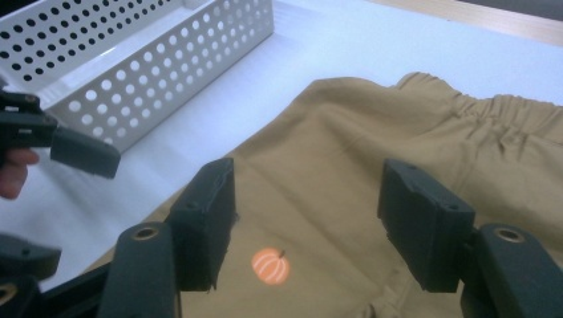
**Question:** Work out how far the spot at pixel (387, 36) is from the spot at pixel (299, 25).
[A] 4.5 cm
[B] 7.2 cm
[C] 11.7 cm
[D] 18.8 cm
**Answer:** [C] 11.7 cm

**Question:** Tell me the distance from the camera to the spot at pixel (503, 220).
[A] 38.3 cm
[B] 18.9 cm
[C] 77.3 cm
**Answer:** [B] 18.9 cm

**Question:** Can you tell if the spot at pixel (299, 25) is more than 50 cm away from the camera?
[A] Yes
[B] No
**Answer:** [B] No

